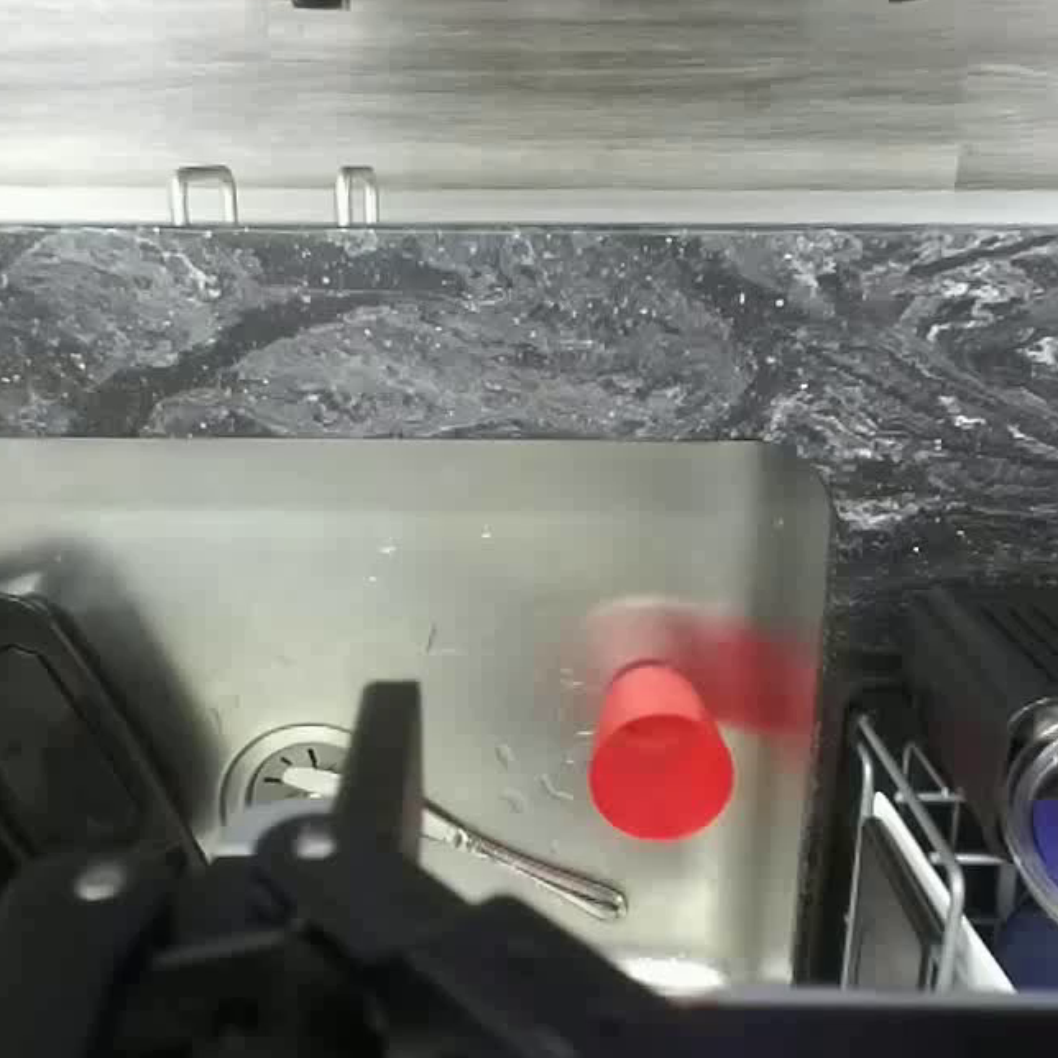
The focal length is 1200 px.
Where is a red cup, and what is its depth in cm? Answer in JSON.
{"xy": [661, 759], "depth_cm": 62.8}
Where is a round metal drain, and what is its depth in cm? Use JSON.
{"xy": [304, 746], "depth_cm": 73.4}
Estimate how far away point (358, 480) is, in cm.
66.9
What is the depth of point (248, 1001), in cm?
11.4
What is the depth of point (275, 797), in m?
0.746
